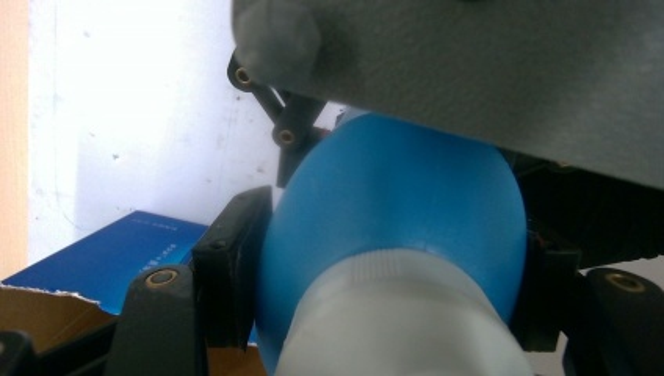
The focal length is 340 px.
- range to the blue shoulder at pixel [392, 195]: 66 millimetres
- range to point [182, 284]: 67 millimetres
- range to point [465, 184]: 68 millimetres
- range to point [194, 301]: 64 millimetres
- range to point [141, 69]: 336 millimetres
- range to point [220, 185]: 368 millimetres
